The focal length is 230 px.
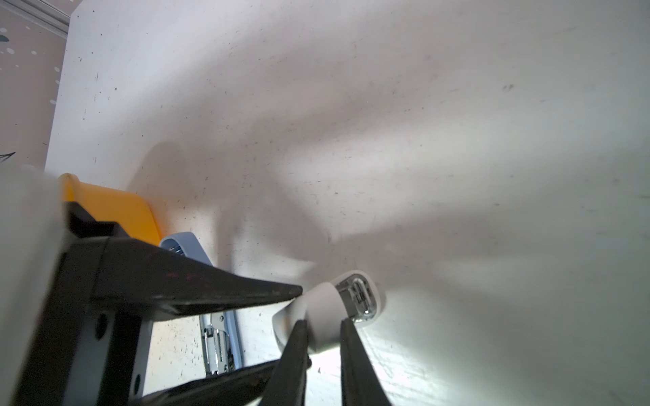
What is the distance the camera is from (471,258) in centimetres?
11.1

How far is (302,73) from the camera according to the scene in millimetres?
173

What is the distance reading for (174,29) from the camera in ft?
0.927

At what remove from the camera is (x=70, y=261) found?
0.075 m

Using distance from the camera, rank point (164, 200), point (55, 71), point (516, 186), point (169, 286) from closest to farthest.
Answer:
point (169, 286), point (516, 186), point (164, 200), point (55, 71)

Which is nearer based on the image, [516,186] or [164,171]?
[516,186]

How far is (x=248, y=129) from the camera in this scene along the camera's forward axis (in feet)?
0.641

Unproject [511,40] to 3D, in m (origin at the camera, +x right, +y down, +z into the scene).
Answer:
(0.092, -0.074, 0.112)

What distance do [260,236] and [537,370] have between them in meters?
0.166

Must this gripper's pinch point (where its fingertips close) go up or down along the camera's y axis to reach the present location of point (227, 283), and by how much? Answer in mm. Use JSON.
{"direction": "up", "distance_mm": 17}

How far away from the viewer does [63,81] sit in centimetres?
50.4

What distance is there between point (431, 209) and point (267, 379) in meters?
0.105

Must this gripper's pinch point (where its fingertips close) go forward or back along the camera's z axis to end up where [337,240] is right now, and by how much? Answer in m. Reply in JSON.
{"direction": "forward", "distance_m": 0.050}

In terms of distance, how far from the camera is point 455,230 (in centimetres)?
11.5

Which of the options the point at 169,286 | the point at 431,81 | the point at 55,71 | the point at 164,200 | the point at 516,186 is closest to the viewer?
the point at 169,286

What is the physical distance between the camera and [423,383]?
0.115 meters

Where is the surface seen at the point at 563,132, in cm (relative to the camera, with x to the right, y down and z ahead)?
(10.4, -2.8, 9.9)

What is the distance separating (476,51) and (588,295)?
11.4 centimetres

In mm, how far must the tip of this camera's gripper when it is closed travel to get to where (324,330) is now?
1

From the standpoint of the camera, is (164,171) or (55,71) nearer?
(164,171)

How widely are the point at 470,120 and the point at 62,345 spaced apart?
17.4cm

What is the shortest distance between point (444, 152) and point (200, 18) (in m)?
0.295

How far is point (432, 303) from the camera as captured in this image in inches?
4.60

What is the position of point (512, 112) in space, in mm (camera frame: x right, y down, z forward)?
(90, -39, 108)

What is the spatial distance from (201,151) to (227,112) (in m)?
0.046

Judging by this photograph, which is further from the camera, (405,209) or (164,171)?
(164,171)

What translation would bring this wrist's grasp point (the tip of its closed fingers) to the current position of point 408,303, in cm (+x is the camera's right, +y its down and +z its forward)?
(4.6, 0.2, 2.8)
